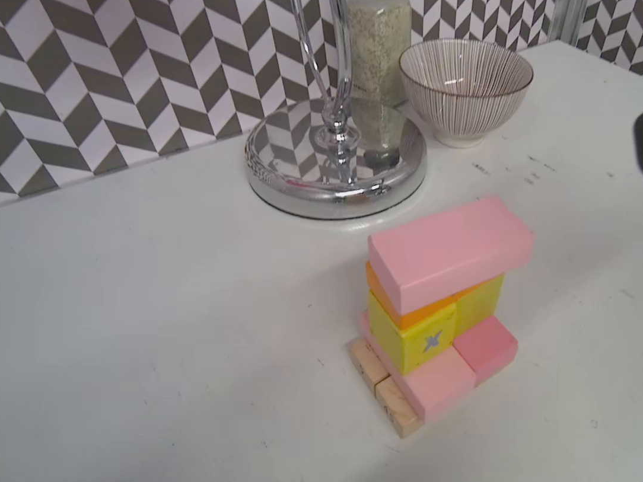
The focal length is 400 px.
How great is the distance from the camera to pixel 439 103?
1.050 ft

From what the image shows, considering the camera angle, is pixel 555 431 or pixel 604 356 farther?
pixel 604 356

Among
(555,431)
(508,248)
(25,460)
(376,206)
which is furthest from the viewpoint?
(376,206)

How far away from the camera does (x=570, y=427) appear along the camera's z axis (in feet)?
0.56

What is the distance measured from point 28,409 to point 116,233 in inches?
4.79

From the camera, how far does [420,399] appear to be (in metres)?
0.17

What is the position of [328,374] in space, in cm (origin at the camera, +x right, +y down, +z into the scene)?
(0.6, 6.9, 21.8)

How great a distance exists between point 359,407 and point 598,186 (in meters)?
0.27

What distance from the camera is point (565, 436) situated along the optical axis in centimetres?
16.9

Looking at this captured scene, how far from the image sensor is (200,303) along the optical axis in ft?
0.89

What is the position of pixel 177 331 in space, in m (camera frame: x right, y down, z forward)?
(-0.078, 0.051, 0.258)

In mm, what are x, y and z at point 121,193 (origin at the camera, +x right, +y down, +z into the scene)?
(-143, -30, 358)

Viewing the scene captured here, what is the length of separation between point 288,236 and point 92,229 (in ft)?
0.44

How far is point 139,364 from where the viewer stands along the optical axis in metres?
0.24

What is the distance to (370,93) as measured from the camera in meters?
0.40

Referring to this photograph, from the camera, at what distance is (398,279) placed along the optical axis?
0.14 meters

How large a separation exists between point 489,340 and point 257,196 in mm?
220

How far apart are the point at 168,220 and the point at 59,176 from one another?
129 mm

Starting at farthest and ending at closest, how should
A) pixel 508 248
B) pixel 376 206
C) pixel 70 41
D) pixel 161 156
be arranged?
pixel 161 156, pixel 70 41, pixel 376 206, pixel 508 248

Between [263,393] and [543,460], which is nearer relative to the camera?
[543,460]

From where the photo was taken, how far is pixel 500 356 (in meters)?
0.18

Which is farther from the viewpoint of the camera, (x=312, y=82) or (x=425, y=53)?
(x=312, y=82)

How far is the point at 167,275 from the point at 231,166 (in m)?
0.12
